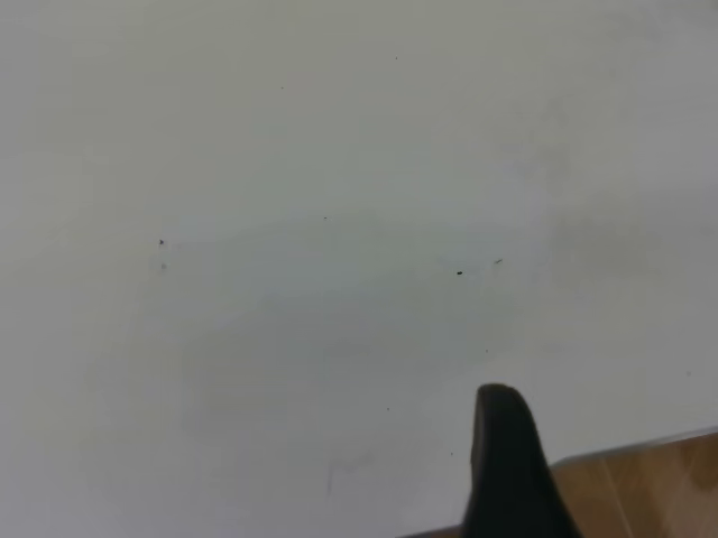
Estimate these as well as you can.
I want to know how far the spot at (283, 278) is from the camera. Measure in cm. 47.5
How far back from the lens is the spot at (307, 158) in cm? 52.0
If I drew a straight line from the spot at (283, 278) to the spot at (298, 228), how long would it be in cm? 4.2
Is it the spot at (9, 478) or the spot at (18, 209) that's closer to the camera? spot at (9, 478)
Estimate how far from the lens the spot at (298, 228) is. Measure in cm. 49.3
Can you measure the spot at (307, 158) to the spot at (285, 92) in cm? 6.7
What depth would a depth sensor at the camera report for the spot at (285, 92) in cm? 54.9
